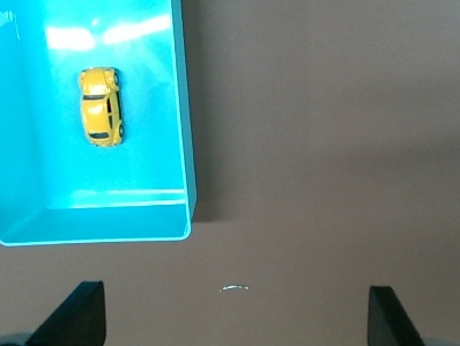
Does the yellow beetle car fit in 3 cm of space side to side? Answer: no
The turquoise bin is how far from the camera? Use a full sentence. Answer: From where the picture was taken, the turquoise bin is about 58.7 cm away.
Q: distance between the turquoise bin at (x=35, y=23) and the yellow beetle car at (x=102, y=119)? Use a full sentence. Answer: A straight line from the turquoise bin at (x=35, y=23) to the yellow beetle car at (x=102, y=119) would be 16.0 cm long.
